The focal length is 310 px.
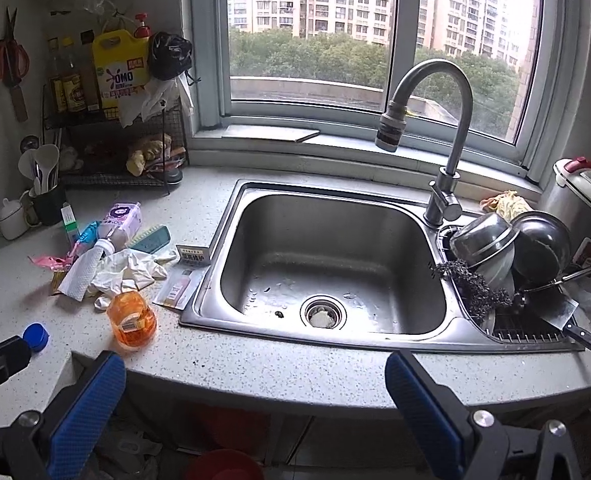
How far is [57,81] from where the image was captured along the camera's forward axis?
0.525 meters

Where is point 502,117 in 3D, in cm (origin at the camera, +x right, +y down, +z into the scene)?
(67.7, -40.0, 77.3)

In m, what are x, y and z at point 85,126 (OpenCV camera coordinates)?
(-0.568, -0.331, 0.673)

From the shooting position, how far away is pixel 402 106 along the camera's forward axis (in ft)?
1.422

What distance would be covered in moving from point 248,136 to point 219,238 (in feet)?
1.016

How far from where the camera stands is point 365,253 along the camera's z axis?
77.4cm

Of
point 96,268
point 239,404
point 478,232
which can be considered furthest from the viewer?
point 478,232

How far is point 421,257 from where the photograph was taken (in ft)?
2.069

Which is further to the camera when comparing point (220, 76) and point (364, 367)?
point (220, 76)

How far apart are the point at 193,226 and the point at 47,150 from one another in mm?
411

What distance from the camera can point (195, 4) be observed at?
0.555m

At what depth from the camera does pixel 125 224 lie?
49.8cm

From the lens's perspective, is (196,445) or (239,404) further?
(196,445)

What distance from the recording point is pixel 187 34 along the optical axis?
0.582 meters

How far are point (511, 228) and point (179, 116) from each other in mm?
779

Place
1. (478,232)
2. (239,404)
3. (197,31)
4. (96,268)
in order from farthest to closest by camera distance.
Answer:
(197,31)
(478,232)
(96,268)
(239,404)

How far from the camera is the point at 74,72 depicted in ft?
1.727

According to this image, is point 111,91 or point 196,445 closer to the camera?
point 111,91

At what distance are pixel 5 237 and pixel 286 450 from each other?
34.39 inches

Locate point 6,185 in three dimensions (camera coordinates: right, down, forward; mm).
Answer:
(-705, -155, 507)

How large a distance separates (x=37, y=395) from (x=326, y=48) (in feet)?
3.095

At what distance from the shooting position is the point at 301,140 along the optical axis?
29.04 inches

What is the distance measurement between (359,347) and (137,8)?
2.646 ft
